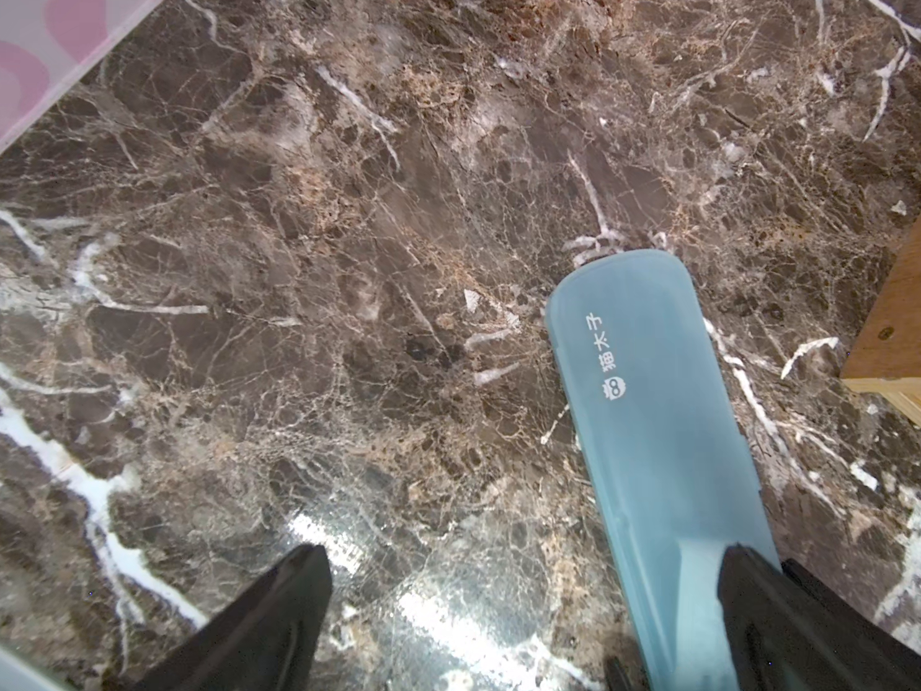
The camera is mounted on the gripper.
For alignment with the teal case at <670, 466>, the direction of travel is right.
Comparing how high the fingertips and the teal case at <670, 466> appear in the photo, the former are lower.
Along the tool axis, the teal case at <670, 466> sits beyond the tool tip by 9 cm.
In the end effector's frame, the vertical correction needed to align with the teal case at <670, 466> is 5 cm down.
